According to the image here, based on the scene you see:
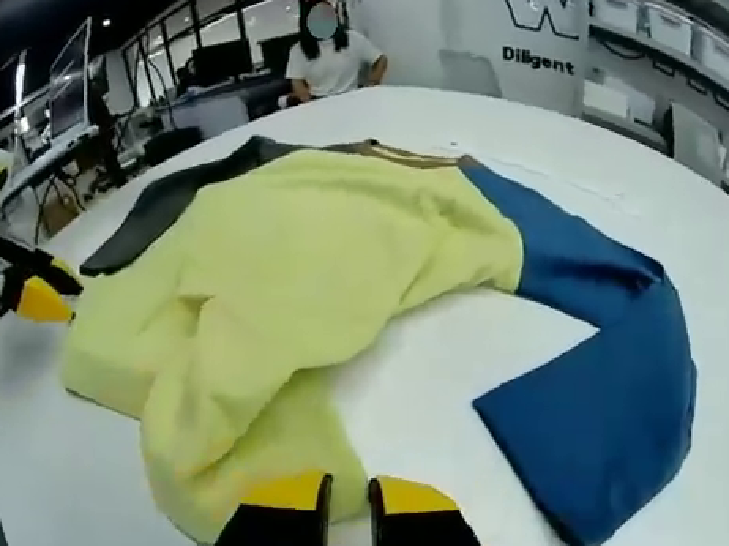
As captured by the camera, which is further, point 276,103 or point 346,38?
point 276,103

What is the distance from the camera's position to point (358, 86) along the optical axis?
1.886m

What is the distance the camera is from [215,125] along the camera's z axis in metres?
1.988

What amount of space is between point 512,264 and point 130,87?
661.7cm

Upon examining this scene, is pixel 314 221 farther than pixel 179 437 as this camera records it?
Yes

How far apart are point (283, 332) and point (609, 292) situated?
205mm

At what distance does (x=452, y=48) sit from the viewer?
1964mm

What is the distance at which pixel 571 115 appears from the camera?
1869 mm

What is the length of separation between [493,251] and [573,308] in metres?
0.065

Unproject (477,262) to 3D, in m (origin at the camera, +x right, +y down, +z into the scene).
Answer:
(0.071, -0.008, 0.203)

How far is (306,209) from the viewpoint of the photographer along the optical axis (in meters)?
0.274

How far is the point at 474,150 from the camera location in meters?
0.404

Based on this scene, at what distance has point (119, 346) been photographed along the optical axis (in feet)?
0.526

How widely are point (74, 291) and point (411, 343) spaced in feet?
0.946

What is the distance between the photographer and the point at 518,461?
4.29 inches

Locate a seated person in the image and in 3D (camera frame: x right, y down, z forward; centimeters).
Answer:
[332,63], at (-16.6, -127.1, 171.4)

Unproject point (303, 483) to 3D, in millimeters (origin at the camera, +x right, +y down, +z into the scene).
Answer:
(-18, 64, 86)

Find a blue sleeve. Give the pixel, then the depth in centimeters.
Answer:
(600,355), 14.5 centimeters

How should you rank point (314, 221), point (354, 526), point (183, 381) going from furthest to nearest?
point (314, 221), point (183, 381), point (354, 526)
